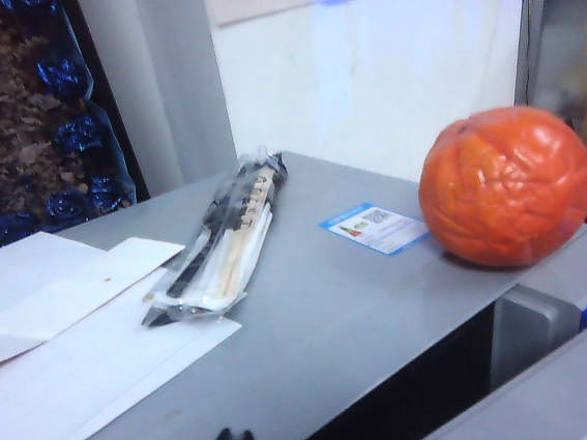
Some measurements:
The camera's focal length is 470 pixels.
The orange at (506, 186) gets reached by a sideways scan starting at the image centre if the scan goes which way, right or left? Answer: Right
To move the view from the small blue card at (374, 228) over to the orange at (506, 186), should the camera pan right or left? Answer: Right
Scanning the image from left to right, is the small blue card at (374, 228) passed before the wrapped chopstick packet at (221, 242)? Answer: No
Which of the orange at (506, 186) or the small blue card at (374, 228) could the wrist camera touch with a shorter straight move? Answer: The orange
